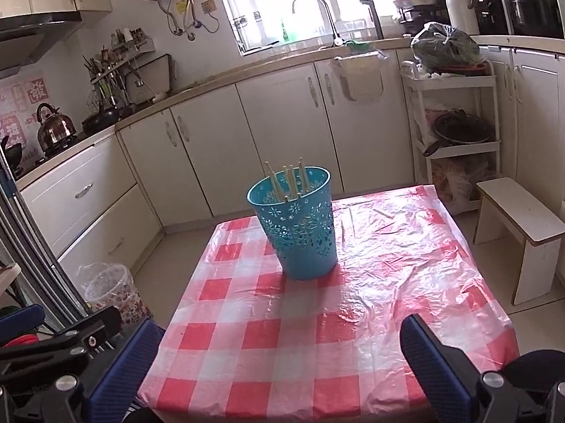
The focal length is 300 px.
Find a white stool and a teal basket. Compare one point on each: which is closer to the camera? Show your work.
White stool: at (510, 206), depth ~ 72.2 cm
Teal basket: at (299, 226), depth ~ 42.4 cm
Comparison: 42.4 < 72.2
Answer: teal basket
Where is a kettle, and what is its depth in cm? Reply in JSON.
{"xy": [57, 134], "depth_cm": 121.8}
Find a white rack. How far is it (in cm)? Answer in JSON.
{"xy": [415, 86], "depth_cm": 90.7}
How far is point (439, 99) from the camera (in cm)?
105.1
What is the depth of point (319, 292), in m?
0.466
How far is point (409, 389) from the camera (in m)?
0.278
